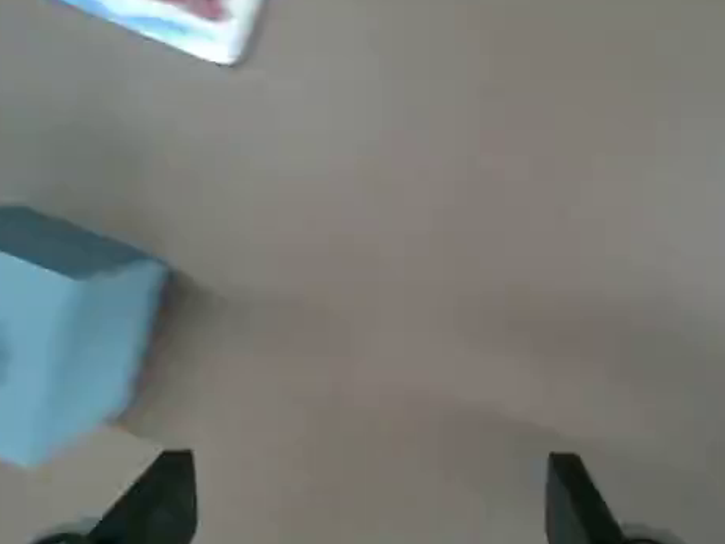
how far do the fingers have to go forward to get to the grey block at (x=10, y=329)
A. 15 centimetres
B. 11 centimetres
B
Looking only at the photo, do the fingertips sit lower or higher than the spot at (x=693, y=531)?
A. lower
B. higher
B
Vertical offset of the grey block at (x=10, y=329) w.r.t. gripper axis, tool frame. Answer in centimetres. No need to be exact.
up 1 centimetre
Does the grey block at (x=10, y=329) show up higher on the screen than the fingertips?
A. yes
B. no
A
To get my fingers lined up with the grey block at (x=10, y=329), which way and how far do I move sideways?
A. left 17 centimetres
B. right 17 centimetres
A
